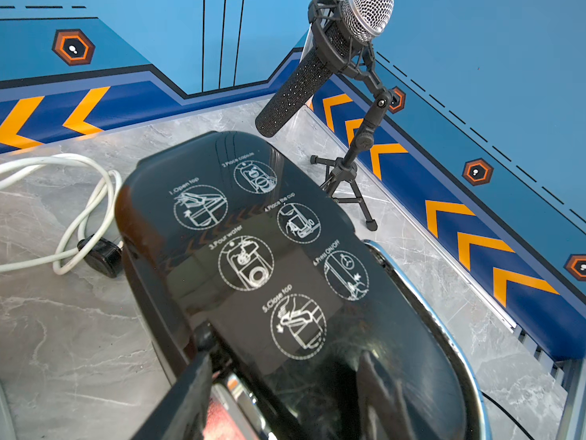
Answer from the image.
How far does the spot at (547, 346) lie from the point of view of this shot?
=> 49.5 centimetres.
Which one's further back, the spot at (57, 261) or the spot at (486, 117)?
=> The spot at (486, 117).
distance camera the spot at (435, 17)
=> 44.1 centimetres.
Tell me how far into the scene the spot at (388, 200) sits, measured from the camera.
=> 52.5 centimetres.
What's nearer the camera in this picture, the spot at (349, 43) or the spot at (89, 86)?
=> The spot at (349, 43).
